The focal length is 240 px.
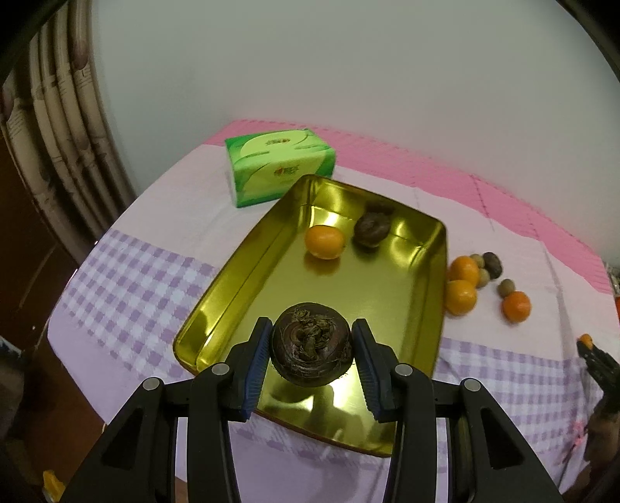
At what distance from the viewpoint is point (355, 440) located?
0.481 feet

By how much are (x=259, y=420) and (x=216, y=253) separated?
0.568ft

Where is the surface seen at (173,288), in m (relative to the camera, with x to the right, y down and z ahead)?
(-0.140, 0.028, 0.214)

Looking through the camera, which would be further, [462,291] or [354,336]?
[462,291]

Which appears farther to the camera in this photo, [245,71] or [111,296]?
[245,71]

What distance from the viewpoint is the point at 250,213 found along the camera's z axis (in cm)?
28.4

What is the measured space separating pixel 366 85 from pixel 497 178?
34.9 centimetres

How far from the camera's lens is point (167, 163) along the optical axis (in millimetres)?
669

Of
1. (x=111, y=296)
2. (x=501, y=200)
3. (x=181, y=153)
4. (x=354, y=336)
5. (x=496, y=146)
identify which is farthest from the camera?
(x=181, y=153)

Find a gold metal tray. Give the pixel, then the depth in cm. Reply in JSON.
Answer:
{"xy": [229, 294], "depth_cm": 19.7}

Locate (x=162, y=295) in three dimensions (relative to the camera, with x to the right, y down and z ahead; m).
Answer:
(-0.151, 0.035, 0.209)

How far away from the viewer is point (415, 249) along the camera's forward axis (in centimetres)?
26.8

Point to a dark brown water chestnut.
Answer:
(311, 343)

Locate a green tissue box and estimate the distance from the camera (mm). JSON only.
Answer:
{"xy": [280, 165], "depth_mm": 264}

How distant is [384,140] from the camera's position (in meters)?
0.440

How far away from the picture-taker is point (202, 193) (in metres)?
0.306

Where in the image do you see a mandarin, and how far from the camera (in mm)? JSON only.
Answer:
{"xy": [324, 242], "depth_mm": 229}

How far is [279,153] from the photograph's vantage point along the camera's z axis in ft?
0.867

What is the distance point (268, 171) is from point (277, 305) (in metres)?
0.156

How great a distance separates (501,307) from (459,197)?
0.215 meters

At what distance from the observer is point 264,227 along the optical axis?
0.219 m
